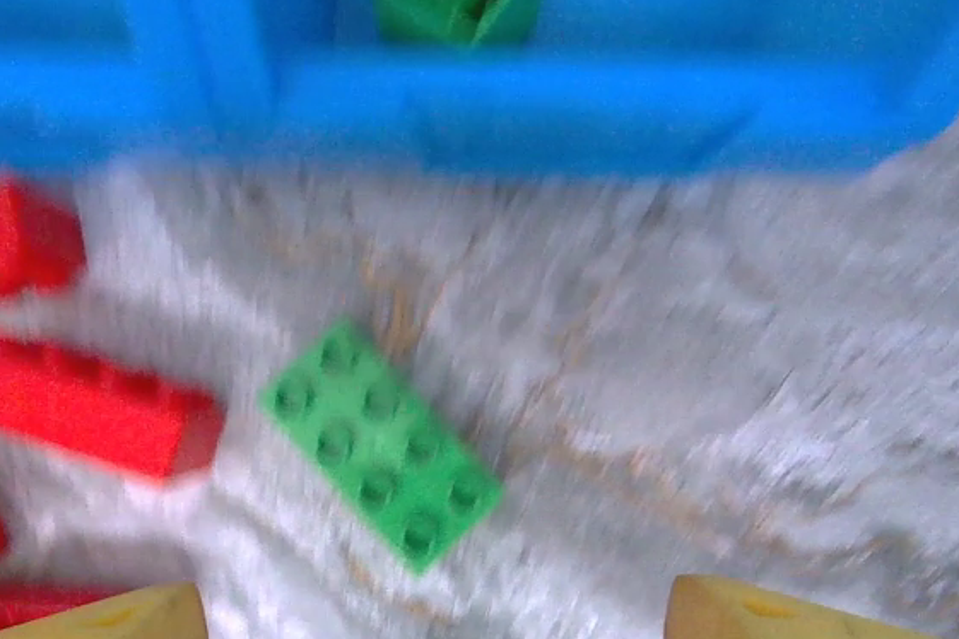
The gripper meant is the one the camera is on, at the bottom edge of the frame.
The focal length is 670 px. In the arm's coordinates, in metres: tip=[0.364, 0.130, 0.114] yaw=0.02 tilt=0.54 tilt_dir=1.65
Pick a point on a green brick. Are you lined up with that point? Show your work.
Green brick: pixel (380, 445)
Spot straight below the gripper: (445, 528)
Error right in the image ~ -0.017 m
Error up in the image ~ 0.021 m
Image right, in the arm's axes = (cos(yaw), sin(yaw)) = (cos(0.02), sin(0.02)) = (1.000, 0.020)
Image up, in the arm's axes = (-sin(yaw), cos(yaw)) = (-0.020, 1.000)
Move = error right * image right + error up * image up = -0.017 * (1.000, 0.020) + 0.021 * (-0.020, 1.000) = (-0.017, 0.021) m
Goal = tip + move = (0.364, 0.130) + (-0.017, 0.021) = (0.347, 0.151) m
Length of the move = sqrt((-0.017)**2 + 0.021**2) = 0.027 m
Lined up (within 0.02 m)? 0.027 >= 0.02, so no
